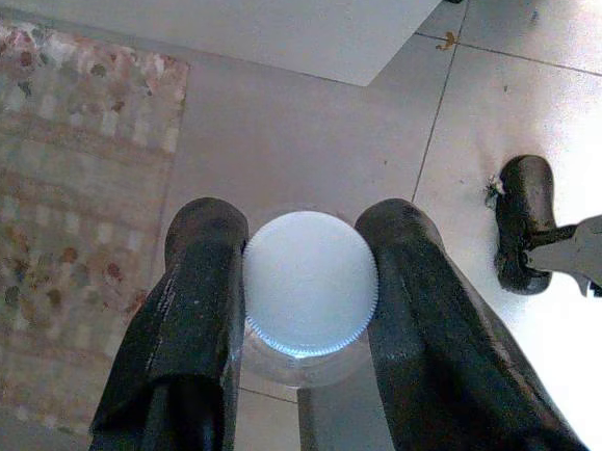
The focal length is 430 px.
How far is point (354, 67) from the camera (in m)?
0.509
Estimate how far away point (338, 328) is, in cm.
8.1
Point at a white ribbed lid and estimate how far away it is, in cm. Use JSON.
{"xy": [309, 265], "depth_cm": 8.4}
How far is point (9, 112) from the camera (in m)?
0.660
